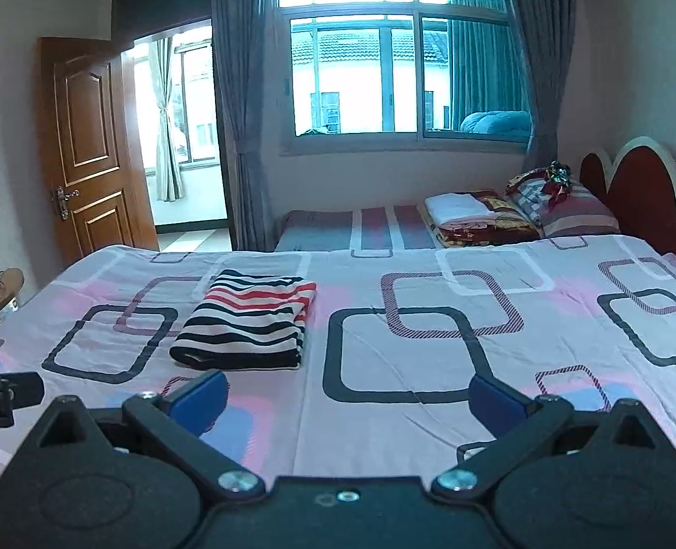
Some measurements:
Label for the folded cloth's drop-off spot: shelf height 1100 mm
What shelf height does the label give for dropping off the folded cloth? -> The label gives a shelf height of 1100 mm.
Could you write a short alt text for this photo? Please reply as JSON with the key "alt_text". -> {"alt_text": "A bedroom with a patterned bedspread, folded striped fabric, an open door and a curtained window, seen from behind a dark gripper."}
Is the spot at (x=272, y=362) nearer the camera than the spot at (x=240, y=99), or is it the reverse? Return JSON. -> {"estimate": "spot at (x=272, y=362)"}
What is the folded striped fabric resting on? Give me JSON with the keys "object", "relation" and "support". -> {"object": "folded striped fabric", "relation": "on", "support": "bed"}
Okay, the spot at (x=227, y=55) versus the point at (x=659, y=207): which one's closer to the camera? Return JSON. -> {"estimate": "point at (x=659, y=207)"}
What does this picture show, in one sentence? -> It shows a bedroom seen over a dark two-fingered gripper, with a bed under a geometric-patterned cover, a folded striped cloth on it, and a window and open door behind.
